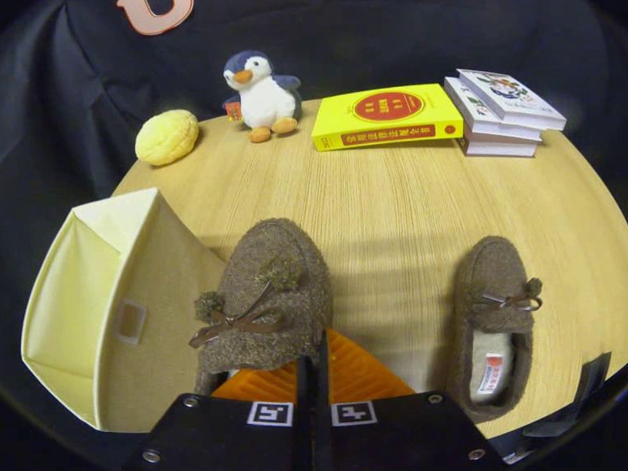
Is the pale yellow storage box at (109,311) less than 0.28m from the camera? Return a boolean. True
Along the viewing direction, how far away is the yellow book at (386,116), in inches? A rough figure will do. ~16in
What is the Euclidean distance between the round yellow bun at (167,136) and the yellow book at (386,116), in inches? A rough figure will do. ~18in
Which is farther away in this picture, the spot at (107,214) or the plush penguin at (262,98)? The plush penguin at (262,98)
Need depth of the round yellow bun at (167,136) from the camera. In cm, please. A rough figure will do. ~50cm
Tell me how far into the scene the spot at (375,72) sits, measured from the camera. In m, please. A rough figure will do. ~0.55m
